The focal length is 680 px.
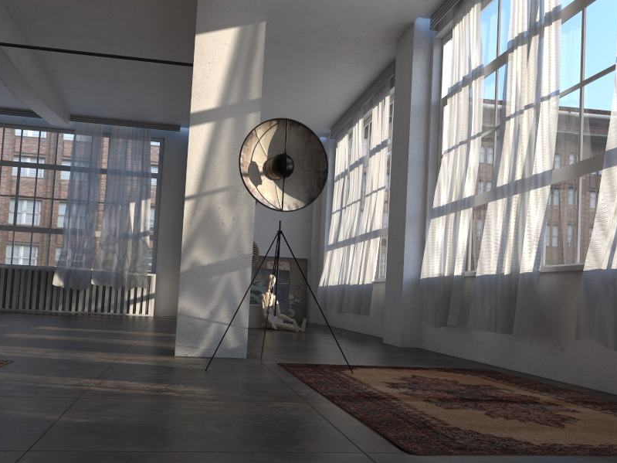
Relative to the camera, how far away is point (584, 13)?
534cm

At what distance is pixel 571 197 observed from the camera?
533cm

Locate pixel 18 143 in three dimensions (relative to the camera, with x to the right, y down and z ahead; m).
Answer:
(-5.87, -1.77, 14.01)

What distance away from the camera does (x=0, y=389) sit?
11.0ft

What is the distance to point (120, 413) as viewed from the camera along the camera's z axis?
2.87 m

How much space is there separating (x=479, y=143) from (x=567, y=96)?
142 cm

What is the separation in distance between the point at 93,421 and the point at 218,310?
301 centimetres

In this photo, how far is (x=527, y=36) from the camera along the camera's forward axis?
599 centimetres

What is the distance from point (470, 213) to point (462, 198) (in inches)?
15.1

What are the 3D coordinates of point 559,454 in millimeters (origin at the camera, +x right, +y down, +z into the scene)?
(923, 817, 2469)

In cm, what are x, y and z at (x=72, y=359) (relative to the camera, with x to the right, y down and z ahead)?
(-169, 92, 491)

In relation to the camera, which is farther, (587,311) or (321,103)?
(321,103)

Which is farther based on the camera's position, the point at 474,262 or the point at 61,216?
the point at 61,216

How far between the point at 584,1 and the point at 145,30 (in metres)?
5.89

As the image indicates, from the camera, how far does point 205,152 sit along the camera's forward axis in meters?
5.77

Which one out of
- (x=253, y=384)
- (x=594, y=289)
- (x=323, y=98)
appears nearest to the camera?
(x=253, y=384)

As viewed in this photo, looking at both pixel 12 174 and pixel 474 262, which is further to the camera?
pixel 12 174

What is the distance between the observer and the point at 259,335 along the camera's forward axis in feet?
29.4

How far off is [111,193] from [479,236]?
9.17m

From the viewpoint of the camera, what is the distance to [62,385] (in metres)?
3.62

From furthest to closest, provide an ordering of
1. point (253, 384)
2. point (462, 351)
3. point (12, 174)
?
point (12, 174), point (462, 351), point (253, 384)

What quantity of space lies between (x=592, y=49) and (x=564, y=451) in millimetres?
3685

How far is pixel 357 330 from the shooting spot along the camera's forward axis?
37.6ft
